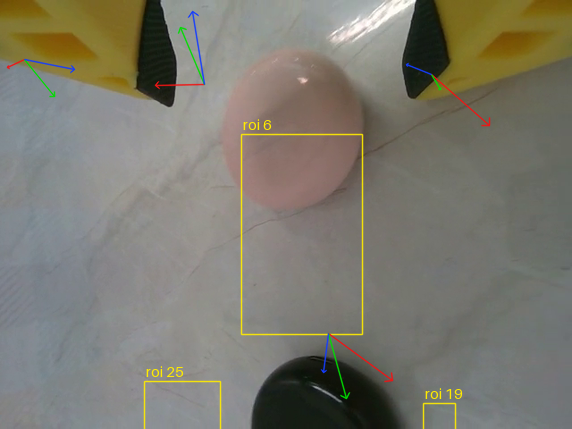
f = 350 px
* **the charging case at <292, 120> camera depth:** 4.2 inches
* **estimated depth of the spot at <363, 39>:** 4.2 inches
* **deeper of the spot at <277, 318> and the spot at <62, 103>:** the spot at <62, 103>
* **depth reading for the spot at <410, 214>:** 3.9 inches
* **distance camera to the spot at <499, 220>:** 3.4 inches
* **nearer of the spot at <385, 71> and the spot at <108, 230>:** the spot at <385, 71>
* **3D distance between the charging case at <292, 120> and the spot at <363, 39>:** 1.3 inches
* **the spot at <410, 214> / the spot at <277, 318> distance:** 2.5 inches
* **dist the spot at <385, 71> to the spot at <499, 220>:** 2.1 inches
